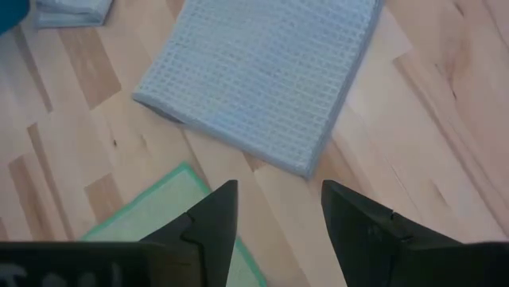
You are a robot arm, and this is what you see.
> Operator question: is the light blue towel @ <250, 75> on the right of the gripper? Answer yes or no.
No.
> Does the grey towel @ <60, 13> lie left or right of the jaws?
Left.
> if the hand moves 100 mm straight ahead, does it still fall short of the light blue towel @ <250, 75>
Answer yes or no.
Yes.
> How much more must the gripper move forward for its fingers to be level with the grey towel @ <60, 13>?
Approx. 23.5 cm.
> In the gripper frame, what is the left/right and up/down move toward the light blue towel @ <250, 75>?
1.6 cm to the left / 3.2 cm up.
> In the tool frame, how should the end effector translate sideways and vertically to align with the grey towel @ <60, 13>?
23.7 cm to the left / 9.5 cm up.
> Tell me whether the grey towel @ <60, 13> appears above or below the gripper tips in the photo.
Above.
